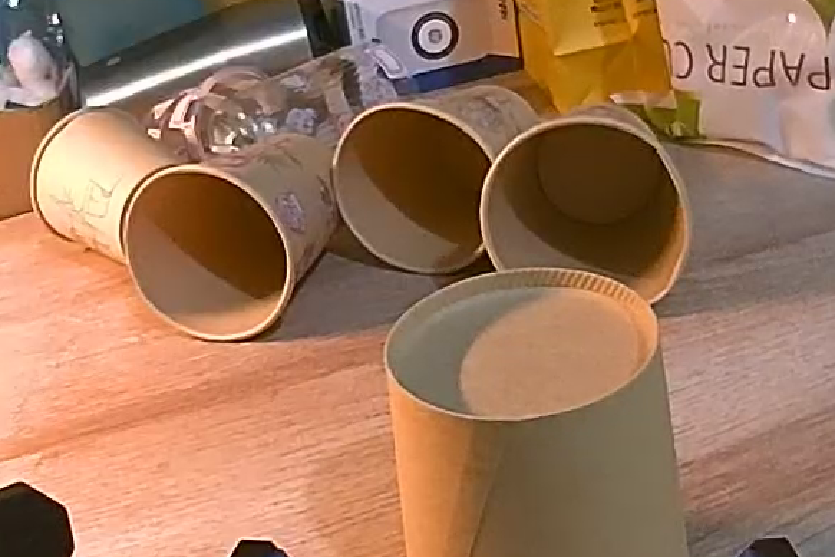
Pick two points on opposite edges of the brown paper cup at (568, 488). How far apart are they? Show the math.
Physical span ≈ 5.4 cm
Edge pixels: (401, 504), (681, 478)
Apparent span = √((681 - 401)² + (504 - 478)²) = 281 px
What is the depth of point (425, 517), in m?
0.164
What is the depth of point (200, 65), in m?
0.490
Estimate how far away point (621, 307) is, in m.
0.176
